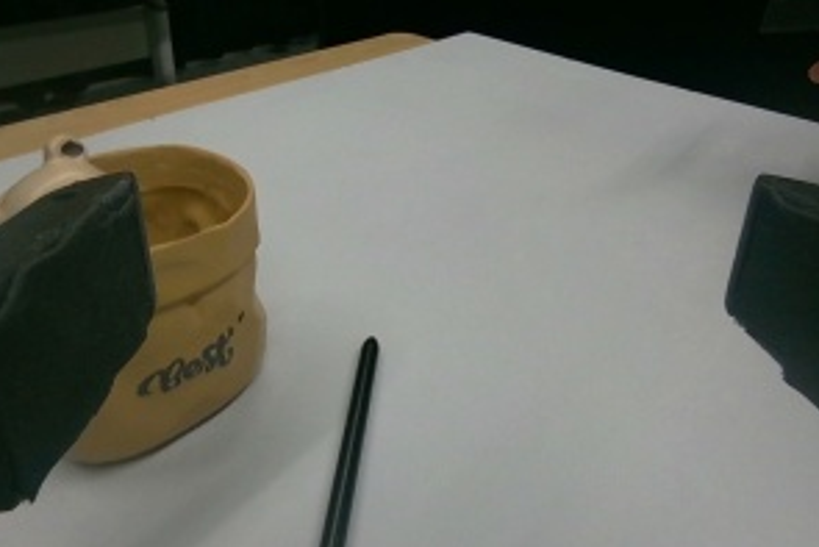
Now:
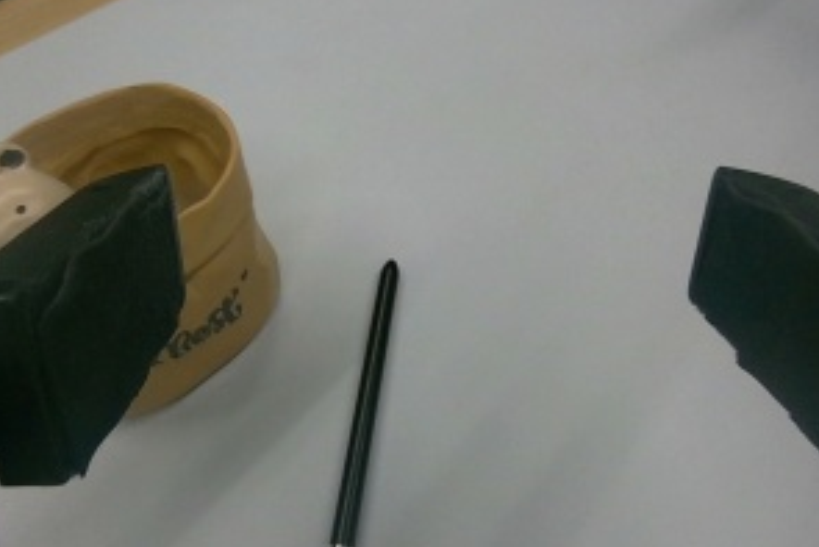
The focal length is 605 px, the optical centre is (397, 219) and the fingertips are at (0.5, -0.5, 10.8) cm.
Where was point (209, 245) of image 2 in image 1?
[217, 270]
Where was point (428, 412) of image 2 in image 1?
[411, 468]
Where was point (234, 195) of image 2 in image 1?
[244, 233]
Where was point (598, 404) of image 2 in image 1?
[576, 465]
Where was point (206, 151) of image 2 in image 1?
[215, 207]
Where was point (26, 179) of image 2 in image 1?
[83, 167]
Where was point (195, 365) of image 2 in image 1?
[183, 405]
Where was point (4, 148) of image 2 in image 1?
[67, 139]
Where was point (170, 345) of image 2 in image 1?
[162, 373]
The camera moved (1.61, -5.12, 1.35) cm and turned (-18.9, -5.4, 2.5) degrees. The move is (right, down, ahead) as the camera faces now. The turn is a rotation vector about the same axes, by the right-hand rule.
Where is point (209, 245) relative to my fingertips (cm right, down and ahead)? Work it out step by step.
Match in image 1: (217, 270)
Lens distortion: small
With the camera's turn undone = (217, 270) rotated by (18.9, 5.4, -2.5) degrees = (272, 75)
Shift in y = 75 - 245 = -170 px
Pixels from centre = 75 - 219 = -144 px
Depth = (focal length * move down - pixels from centre * move ahead) / shift = (605 * (-5.12) - (-144) * 1.35) / (-170) = (-3097.6 - (-194.4)) / (-170) = -2903.2 / (-170) = 17.1 cm
Right of the camera = (x - centre x) * depth / focal length = (209 - 397) * 17.1 / 605 = -5.3 cm
Down from the camera = (y - centre y) * depth / focal length = (245 - 219) * 17.1 / 605 = 0.7 cm
From the fingertips = (right, down, depth) - fingertips = (-5.3, 0.7, 17.1) - (0.5, -0.5, 10.8) = (-5.8, 1.2, 6.3) cm
Would closing now pinch that exact spot? no
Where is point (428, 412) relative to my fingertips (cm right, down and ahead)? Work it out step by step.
Match in image 1: (411, 468)
Lens distortion: small
With the camera's turn undone = (411, 468) rotated by (18.9, 5.4, -2.5) degrees = (472, 255)
Shift in y = 255 - 412 = -157 px
Pixels from centre = 255 - 219 = 36 px
Depth = (focal length * move down - pixels from centre * move ahead) / shift = (605 * (-5.12) - 36 * 1.35) / (-157) = (-3097.6 - 48.6) / (-157) = -3146.2 / (-157) = 20.0 cm
Right of the camera = (x - centre x) * depth / focal length = (428 - 397) * 20.0 / 605 = 1.0 cm
Down from the camera = (y - centre y) * depth / focal length = (412 - 219) * 20.0 / 605 = 6.4 cm
From the fingertips = (right, down, depth) - fingertips = (1.0, 6.4, 20.0) - (0.5, -0.5, 10.8) = (0.5, 6.9, 9.2) cm
Would closing now pinch that exact spot? no
